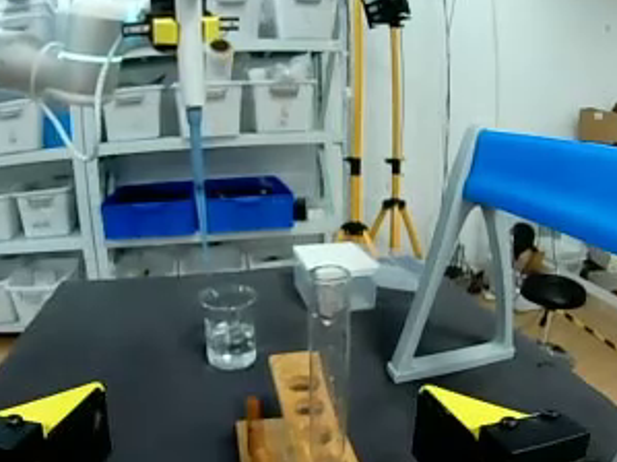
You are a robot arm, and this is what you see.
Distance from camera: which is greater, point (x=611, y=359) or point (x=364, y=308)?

Point (x=611, y=359)

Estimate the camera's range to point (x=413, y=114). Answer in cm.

Roughly 252.1cm

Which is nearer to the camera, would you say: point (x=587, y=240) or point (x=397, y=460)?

Point (x=587, y=240)

